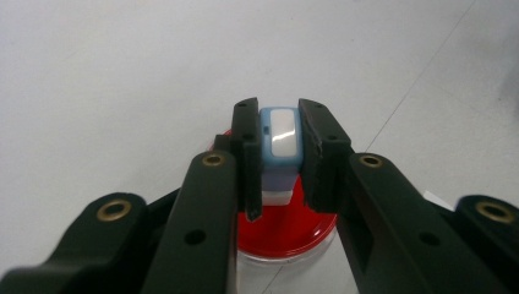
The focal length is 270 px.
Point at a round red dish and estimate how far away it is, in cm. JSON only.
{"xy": [290, 229], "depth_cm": 12.8}
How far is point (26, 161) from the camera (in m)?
0.14
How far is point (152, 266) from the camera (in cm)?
4.7
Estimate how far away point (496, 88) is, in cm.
20.9
